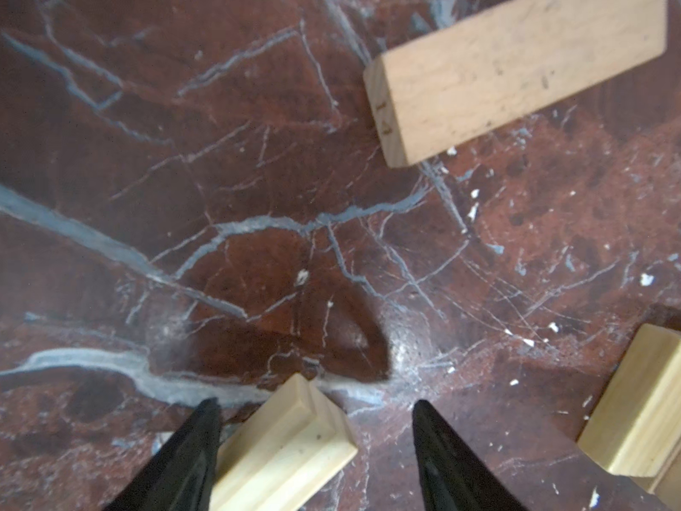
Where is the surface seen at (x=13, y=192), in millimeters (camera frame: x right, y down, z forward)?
(-83, -15, 66)

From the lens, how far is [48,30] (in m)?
0.060

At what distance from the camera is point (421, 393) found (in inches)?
4.47

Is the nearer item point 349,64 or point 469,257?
point 349,64

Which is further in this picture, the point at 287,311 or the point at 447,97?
the point at 287,311

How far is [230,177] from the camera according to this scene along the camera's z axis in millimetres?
77

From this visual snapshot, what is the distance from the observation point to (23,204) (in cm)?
6.7

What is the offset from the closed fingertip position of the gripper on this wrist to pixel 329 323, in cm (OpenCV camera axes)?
(0.4, -2.9, 0.3)

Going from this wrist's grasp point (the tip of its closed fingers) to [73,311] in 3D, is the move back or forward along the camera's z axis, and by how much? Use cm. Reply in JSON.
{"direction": "back", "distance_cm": 1.7}

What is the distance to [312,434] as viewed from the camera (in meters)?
0.089

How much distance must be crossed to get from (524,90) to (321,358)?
0.093m

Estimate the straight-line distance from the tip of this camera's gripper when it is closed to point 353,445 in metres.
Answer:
0.015

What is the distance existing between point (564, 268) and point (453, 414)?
2.65 inches

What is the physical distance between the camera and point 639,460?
13.1cm

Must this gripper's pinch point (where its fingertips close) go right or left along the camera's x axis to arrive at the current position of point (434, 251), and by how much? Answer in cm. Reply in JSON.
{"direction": "right", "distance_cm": 3.9}

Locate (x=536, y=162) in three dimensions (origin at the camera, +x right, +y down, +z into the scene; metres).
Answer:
(0.063, -0.029, 0.099)

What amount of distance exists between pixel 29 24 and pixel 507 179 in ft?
0.435

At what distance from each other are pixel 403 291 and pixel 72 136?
102 millimetres

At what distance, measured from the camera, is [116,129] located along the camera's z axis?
0.223 ft

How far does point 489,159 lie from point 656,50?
4.4 centimetres

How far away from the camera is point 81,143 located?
6.7 centimetres

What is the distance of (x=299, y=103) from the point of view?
7.7cm

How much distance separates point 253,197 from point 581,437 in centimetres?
17.6

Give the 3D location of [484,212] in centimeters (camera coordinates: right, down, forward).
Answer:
(4.7, -1.3, 9.9)

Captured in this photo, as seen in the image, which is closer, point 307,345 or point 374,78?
point 374,78
